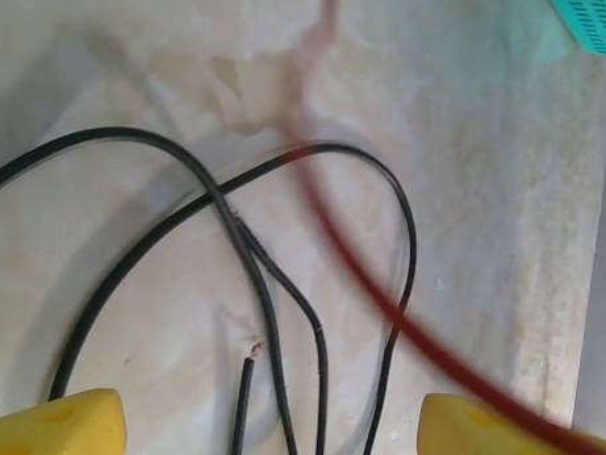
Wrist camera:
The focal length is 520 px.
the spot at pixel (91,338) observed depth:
11.7 centimetres.
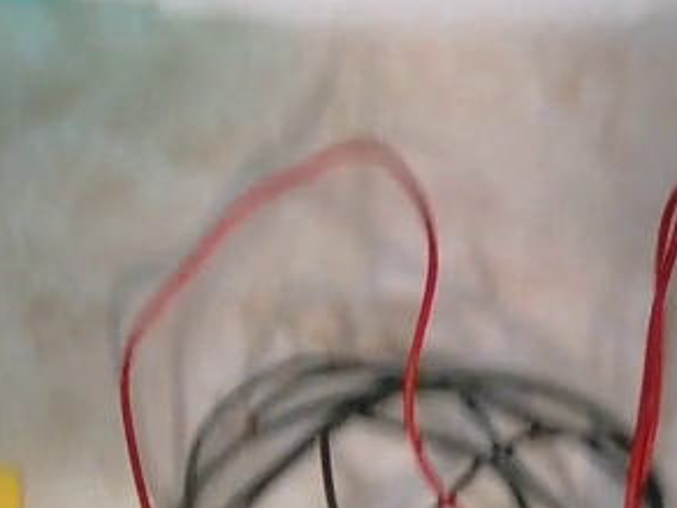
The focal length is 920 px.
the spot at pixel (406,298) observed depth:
32.6 centimetres.
